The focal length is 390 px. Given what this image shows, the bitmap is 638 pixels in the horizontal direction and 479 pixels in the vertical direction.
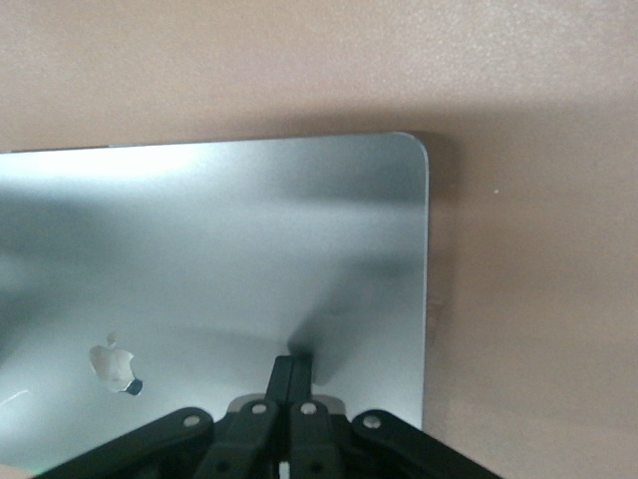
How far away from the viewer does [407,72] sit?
123 millimetres

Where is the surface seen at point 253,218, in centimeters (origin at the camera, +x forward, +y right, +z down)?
(14.6, -2.6, -0.9)

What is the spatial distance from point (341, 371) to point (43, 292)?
0.16m

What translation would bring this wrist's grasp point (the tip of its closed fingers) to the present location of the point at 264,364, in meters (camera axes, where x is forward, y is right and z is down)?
(0.006, -0.014, -0.005)

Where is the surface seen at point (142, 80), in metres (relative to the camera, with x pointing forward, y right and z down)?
(0.149, -0.070, -0.062)

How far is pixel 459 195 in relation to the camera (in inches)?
5.19

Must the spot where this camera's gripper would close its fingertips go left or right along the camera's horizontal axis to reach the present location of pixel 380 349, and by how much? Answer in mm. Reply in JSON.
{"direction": "right", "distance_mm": 34}

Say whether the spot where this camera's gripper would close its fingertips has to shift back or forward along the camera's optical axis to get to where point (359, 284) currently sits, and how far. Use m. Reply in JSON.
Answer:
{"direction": "back", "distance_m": 0.020}

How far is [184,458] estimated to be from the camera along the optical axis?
10.3cm

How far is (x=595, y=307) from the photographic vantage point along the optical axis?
132 mm

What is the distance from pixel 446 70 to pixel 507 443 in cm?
14.9

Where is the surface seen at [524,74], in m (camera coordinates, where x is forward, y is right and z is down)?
(0.115, 0.061, -0.050)

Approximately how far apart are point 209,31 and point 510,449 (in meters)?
0.20

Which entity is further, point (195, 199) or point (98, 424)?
point (98, 424)

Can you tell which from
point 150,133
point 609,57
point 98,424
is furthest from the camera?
point 98,424

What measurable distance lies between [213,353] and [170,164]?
0.09 m

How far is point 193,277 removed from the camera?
0.16 meters

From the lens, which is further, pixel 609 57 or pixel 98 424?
pixel 98 424

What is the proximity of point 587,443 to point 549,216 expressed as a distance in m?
0.10

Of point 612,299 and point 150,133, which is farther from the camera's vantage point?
point 150,133

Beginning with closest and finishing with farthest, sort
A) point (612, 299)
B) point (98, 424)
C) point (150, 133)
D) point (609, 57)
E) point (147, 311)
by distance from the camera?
point (609, 57)
point (612, 299)
point (150, 133)
point (147, 311)
point (98, 424)

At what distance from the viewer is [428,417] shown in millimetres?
166

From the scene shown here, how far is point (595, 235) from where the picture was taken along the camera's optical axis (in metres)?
0.12

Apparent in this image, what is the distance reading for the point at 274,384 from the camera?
134mm

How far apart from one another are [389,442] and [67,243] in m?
0.16

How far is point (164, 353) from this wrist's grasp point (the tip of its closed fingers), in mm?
68

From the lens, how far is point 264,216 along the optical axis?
0.472 feet
